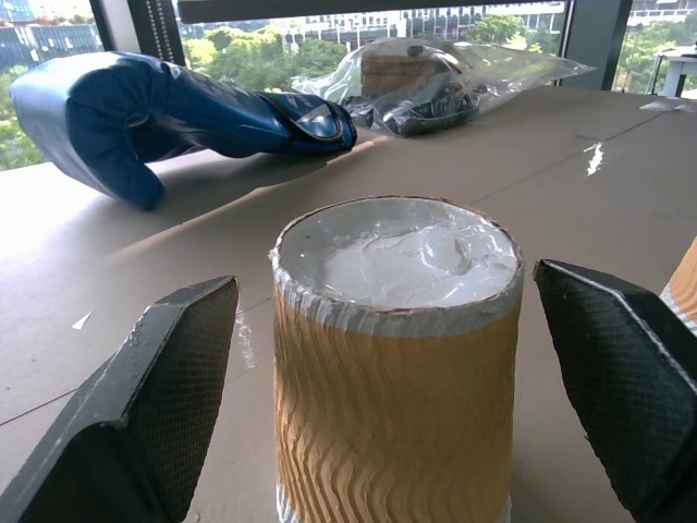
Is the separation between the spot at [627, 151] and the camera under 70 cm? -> Yep.
